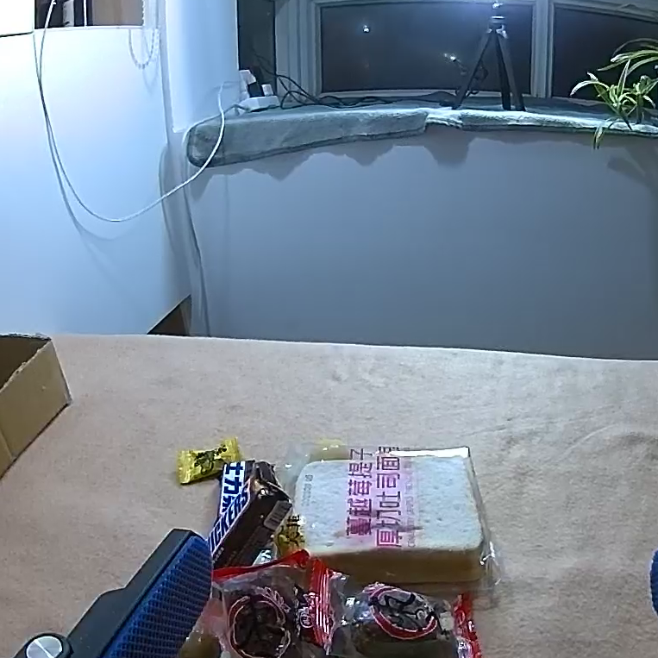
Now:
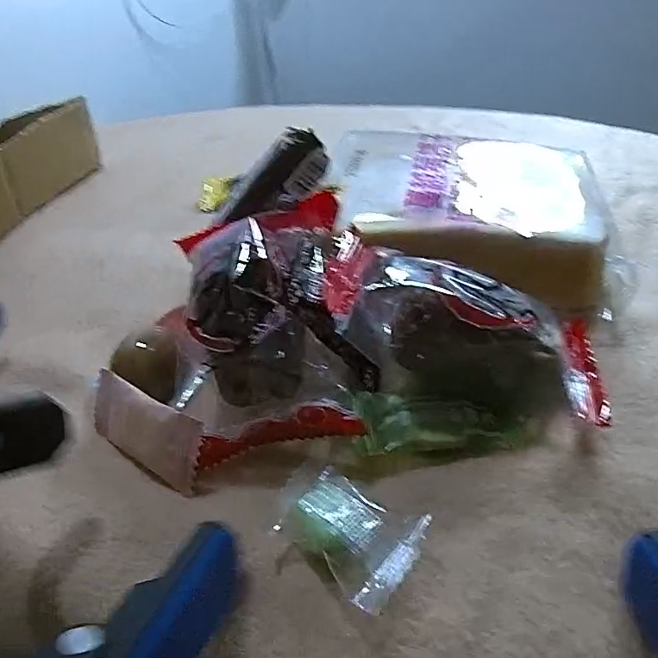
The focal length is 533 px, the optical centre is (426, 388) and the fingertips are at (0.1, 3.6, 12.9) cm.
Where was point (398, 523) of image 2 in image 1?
out of view
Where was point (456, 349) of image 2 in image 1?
[390, 647]
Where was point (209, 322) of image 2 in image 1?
[248, 647]
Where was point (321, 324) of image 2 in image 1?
[313, 643]
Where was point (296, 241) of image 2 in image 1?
[284, 579]
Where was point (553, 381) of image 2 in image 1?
[449, 650]
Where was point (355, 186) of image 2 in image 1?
[311, 515]
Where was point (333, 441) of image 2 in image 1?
out of view
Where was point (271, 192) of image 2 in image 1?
[255, 524]
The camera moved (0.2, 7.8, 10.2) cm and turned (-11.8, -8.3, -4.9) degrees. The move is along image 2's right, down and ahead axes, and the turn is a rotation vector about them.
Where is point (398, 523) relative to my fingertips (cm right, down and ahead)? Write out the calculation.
In image 1: out of view, so can't triangulate
Estimated depth ≈ 12.7 cm
Right of the camera = (x − centre x) × depth / focal length = (398 − 426) × 12.7 / 533 = -0.7 cm
Down from the camera = (y − centre y) × depth / focal length = (523 − 388) × 12.7 / 533 = 3.2 cm
Offset = (right, down, depth) − fingertips = (-0.7, 3.2, 12.7) − (0.1, 3.6, 12.9) = (-0.8, -0.4, -0.2) cm
Between the fingers? yes
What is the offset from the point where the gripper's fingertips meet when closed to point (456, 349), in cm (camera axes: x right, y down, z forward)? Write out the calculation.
In image 1: (390, 647)
Lens distortion: too large to triangulate
Estimated depth ≈ 13.5 cm
Right of the camera = (x − centre x) × depth / focal length = (456 − 426) × 13.5 / 533 = 0.8 cm
Down from the camera = (y − centre y) × depth / focal length = (349 − 388) × 13.5 / 533 = -1.0 cm
Offset = (right, down, depth) − fingertips = (0.8, -1.0, 13.5) − (0.1, 3.6, 12.9) = (0.7, -4.6, 0.6) cm
Between the fingers? no
